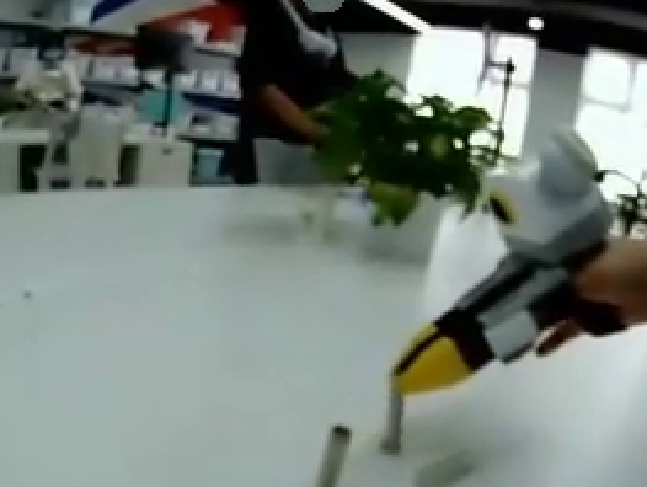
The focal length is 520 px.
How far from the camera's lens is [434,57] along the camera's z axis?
214.36 inches

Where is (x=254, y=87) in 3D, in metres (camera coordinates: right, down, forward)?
(-0.202, -0.483, 1.544)

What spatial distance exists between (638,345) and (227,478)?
0.704 meters

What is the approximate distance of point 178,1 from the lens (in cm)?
509.6

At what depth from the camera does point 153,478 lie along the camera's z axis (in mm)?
271

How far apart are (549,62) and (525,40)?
1.170 feet

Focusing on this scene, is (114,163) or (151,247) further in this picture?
(114,163)

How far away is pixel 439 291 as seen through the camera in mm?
783

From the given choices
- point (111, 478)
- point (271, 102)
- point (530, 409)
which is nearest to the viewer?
point (111, 478)

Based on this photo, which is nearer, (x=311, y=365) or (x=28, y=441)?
(x=28, y=441)

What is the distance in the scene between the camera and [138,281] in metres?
0.595

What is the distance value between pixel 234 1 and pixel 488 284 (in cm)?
582.7

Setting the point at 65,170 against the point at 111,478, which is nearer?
the point at 111,478

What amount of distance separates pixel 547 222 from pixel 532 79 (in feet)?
17.422

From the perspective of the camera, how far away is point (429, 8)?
5328 mm

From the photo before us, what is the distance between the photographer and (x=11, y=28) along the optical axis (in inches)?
161.37

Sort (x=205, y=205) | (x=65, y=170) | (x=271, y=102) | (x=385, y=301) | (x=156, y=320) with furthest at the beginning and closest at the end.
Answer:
1. (x=65, y=170)
2. (x=271, y=102)
3. (x=205, y=205)
4. (x=385, y=301)
5. (x=156, y=320)

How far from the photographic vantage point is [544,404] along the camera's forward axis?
18.11 inches

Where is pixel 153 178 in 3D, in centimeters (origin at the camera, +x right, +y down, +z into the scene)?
(-104.6, -42.6, 312.7)

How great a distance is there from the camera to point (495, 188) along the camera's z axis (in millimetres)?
332

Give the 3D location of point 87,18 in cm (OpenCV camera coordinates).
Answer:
(-230.9, -238.2, 459.3)

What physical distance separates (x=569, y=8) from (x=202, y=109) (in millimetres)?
3656

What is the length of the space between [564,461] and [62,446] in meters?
0.376
